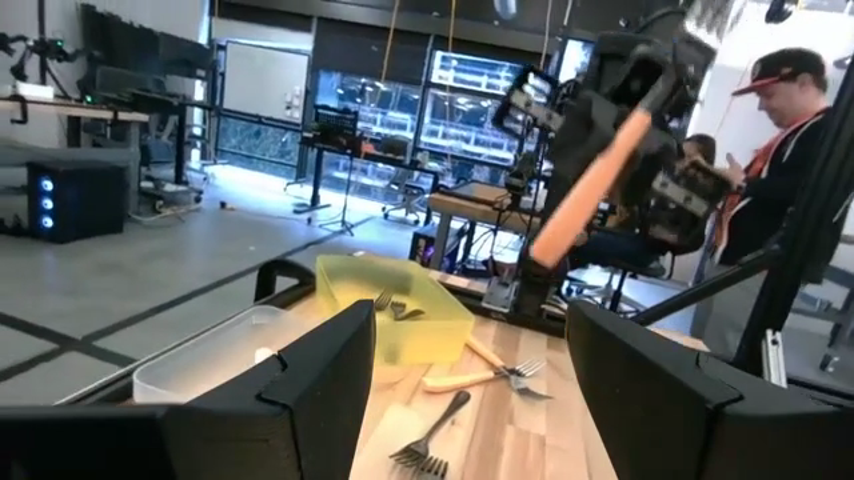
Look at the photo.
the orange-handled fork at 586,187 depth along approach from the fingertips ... 6.5in
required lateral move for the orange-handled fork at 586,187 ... Right
